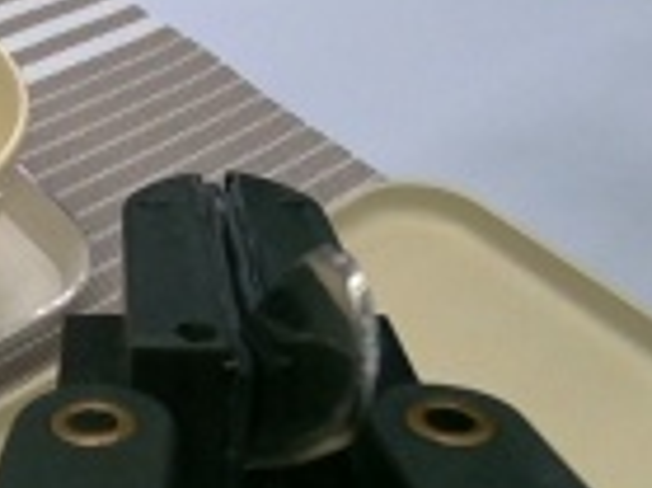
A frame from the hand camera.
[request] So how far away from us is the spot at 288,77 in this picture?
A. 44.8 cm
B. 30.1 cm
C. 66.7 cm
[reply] A
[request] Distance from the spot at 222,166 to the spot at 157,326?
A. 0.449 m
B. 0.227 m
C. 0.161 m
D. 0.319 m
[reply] D
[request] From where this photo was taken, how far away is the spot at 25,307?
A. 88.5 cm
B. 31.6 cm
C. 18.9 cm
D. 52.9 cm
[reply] B
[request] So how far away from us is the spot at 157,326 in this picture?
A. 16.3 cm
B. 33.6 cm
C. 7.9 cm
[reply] C
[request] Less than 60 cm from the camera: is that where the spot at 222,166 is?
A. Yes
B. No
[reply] A
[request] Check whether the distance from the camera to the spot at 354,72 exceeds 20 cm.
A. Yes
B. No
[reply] A
